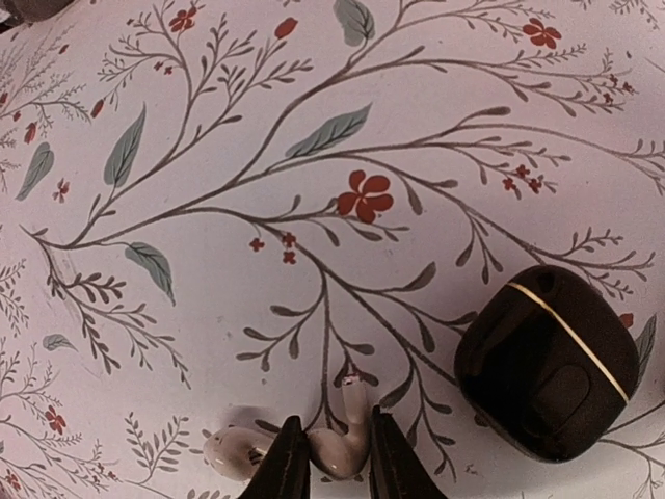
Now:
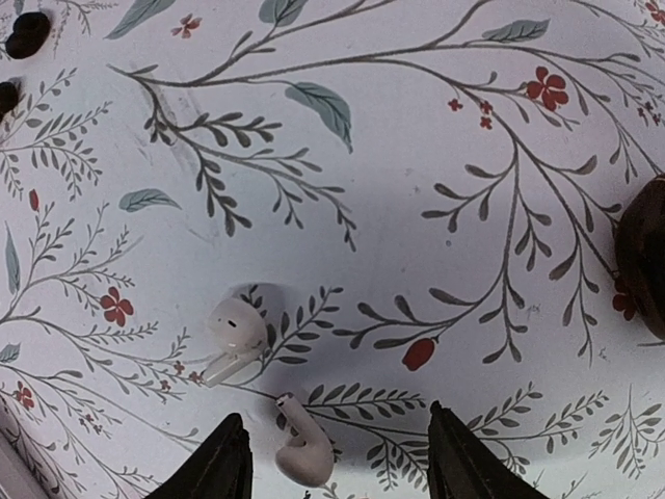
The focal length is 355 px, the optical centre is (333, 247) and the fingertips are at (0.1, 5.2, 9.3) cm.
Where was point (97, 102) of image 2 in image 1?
[17, 258]
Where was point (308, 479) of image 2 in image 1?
out of view
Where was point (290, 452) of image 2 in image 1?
out of view
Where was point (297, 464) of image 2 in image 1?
out of view
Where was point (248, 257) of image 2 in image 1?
[123, 390]
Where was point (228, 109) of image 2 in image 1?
[92, 270]
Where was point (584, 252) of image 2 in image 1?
[424, 374]
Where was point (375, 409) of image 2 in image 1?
out of view
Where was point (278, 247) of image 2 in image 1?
[140, 384]
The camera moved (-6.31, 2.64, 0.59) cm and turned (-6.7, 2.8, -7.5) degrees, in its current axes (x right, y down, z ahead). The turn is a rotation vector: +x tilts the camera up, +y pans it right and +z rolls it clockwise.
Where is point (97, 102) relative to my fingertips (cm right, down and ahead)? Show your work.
Match in image 1: (17, 258)
Lens distortion: too large to triangulate
Depth ≈ 10.5 cm
Right of the camera ≈ -8.9 cm
Down from the camera ≈ -5.4 cm
Offset = (right, down, depth) − fingertips = (-8.9, -5.4, 10.5) − (0.1, 5.2, 9.3) = (-9.0, -10.6, 1.2) cm
If I closed now, would that point be between the fingertips? no
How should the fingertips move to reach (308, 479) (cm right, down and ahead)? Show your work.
Match in image 1: out of view, so can't triangulate
Depth ≈ 9.3 cm
Right of the camera ≈ -0.8 cm
Down from the camera ≈ 7.1 cm
Offset = (right, down, depth) − fingertips = (-0.8, 7.1, 9.3) − (0.1, 5.2, 9.3) = (-0.9, 1.9, 0.0) cm
If I closed now, would that point be between the fingertips? maybe
